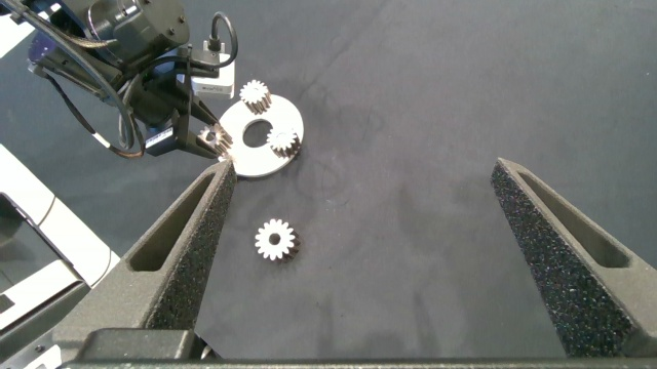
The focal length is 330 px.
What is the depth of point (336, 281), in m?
0.411
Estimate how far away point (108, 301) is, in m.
0.069
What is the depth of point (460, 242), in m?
0.407
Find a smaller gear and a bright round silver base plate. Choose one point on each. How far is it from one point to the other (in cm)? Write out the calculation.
Smaller gear: at (254, 92), depth ≈ 49.4 cm
Bright round silver base plate: at (257, 162), depth ≈ 47.6 cm
Offset in the image plane ≈ 10.5 cm
Depth offset = 49.4 - 47.6 = 1.8 cm
Distance = √(offset in the image plane² + depth offset²) = √(10.5² + 1.8²) = 10.7 cm
